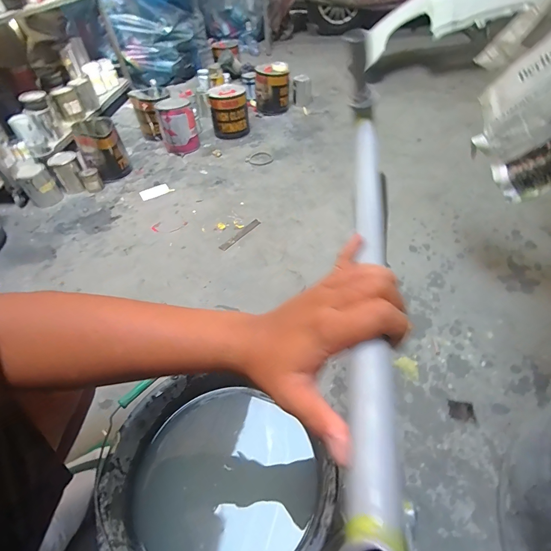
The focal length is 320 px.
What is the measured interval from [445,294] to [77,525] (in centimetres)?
93.9

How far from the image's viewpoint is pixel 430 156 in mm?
1358

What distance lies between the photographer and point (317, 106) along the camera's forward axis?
178.0 centimetres

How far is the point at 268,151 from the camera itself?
146.4cm

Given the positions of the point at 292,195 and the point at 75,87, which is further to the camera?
the point at 75,87

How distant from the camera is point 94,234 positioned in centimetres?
114.5

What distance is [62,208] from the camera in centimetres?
125.9

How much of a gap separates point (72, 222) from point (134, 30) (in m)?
1.452

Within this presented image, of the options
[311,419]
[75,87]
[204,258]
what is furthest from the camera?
[75,87]

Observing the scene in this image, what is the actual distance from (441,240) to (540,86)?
18.41 inches

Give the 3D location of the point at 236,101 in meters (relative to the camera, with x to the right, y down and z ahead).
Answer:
(-0.175, -0.787, 1.462)

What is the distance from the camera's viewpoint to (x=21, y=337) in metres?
0.273

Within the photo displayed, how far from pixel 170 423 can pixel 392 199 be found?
1.000 m

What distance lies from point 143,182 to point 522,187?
1.298 m

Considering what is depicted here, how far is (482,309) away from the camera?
833 millimetres

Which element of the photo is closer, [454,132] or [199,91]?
[454,132]

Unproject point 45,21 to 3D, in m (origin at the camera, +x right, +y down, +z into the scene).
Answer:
(-1.319, -1.454, 1.850)

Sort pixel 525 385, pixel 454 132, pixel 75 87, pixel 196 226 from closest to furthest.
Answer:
pixel 525 385 < pixel 196 226 < pixel 454 132 < pixel 75 87

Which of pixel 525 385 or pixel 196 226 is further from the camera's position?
pixel 196 226

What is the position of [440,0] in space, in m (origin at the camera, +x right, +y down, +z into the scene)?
(0.948, -1.578, 1.851)

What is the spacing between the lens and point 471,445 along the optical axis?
1.987 ft

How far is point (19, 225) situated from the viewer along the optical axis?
1260 mm

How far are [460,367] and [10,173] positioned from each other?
159.5cm
